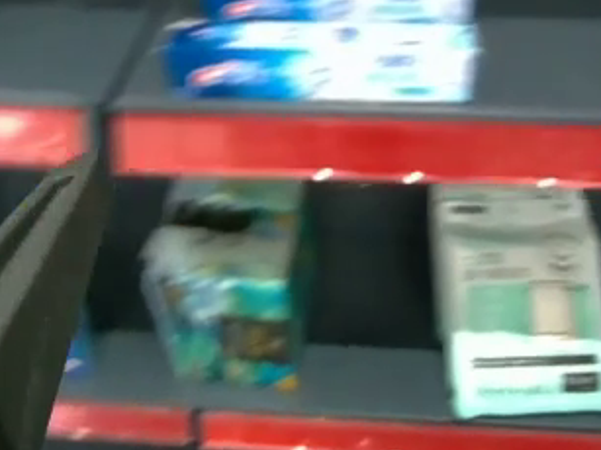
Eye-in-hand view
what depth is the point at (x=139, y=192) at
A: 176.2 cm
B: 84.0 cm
B
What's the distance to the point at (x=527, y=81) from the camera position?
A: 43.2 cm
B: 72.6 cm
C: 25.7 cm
A
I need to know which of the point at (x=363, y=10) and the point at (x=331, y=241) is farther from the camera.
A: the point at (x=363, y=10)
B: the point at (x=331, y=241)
B
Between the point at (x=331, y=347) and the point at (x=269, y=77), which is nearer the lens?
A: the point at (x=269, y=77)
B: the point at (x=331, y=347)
A
